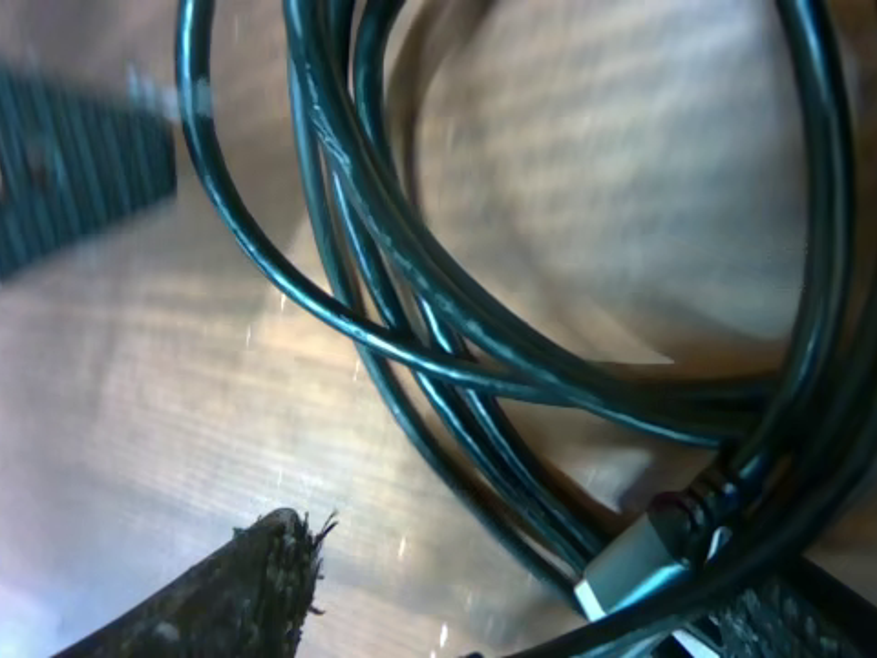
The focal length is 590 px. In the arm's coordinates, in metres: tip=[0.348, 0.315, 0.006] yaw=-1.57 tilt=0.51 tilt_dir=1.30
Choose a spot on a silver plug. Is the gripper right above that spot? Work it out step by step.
Silver plug: pixel (638, 567)
Going straight down, the gripper lands at: (559, 500)
Error right in the image ≈ 0.019 m
Error up in the image ≈ 0.003 m
Image right, in the arm's axes = (cos(yaw), sin(yaw)) = (cos(-1.57), sin(-1.57)) = (0.001, -1.000)
Image up, in the arm's axes = (-sin(yaw), cos(yaw)) = (1.000, 0.001)
Move = error right · image right + error up · image up = 0.019 · (0.001, -1.000) + 0.003 · (1.000, 0.001) = (0.003, -0.019) m
Target = tip + move = (0.348, 0.315) + (0.003, -0.019) = (0.351, 0.296) m
Distance to move = √(0.003² + (-0.019)²) = 0.019 m
Lined up (within 0.02 m)? 0.019 < 0.02, so yes
